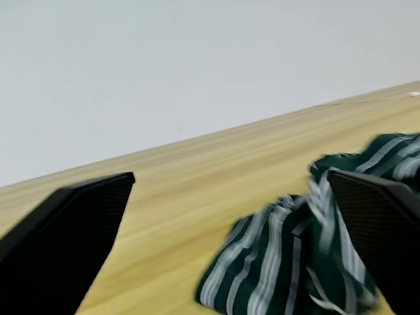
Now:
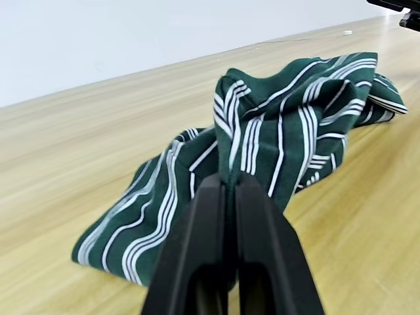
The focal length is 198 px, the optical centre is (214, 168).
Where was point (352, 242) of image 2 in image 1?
out of view
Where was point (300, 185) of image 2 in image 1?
hidden
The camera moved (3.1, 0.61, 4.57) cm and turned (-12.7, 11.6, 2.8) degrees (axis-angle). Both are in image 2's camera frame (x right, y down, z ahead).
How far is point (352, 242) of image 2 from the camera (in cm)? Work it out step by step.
Match in image 1: out of view, so can't triangulate
Estimated depth ≈ 12.3 cm
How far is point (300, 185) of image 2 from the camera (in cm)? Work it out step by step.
Match in image 1: hidden, so can't triangulate
Estimated depth ≈ 15.6 cm
